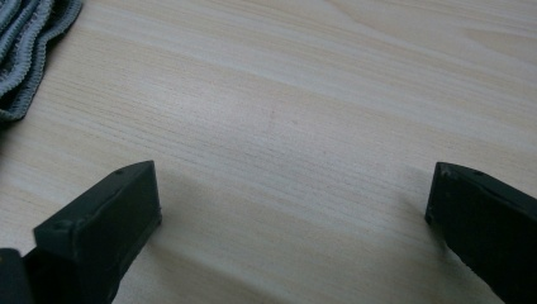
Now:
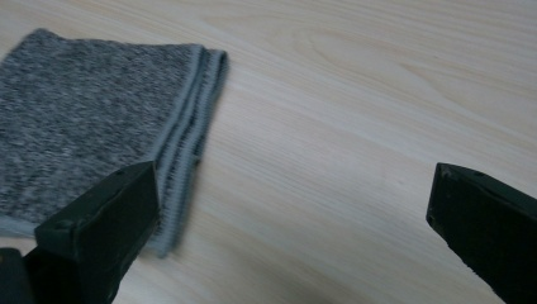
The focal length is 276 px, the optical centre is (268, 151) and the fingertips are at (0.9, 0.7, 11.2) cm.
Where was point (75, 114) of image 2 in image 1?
out of view
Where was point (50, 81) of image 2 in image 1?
out of view
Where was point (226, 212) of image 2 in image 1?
[47, 184]
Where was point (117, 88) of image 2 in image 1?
out of view
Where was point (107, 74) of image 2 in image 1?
out of view
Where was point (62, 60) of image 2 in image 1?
out of view
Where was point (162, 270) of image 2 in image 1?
out of view
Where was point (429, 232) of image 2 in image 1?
[334, 182]
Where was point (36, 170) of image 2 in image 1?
out of view
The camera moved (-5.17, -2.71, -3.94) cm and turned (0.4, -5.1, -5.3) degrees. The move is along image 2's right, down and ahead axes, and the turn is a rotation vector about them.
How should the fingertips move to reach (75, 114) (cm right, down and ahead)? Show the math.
Same point in image 1: out of view, so can't triangulate
Estimated depth ≈ 17.0 cm
Right of the camera = (x − centre x) × depth ÷ focal length = (75 − 268) × 17.0 ÷ 276 = -11.9 cm
Down from the camera = (y − centre y) × depth ÷ focal length = (114 − 151) × 17.0 ÷ 276 = -2.3 cm
Offset = (right, down, depth) − fingertips = (-11.9, -2.3, 17.0) − (0.9, 0.7, 11.2) = (-12.8, -3.0, 5.8) cm
Would closing now pinch that exact spot? no
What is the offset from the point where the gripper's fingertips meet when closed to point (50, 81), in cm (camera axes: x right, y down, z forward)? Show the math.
Same point in image 1: out of view, so can't triangulate
Estimated depth ≈ 18.2 cm
Right of the camera ≈ -14.5 cm
Down from the camera ≈ -4.7 cm
Offset = (right, down, depth) − fingertips = (-14.5, -4.7, 18.2) − (0.9, 0.7, 11.2) = (-15.4, -5.4, 7.0) cm
Would closing now pinch that exact spot? no
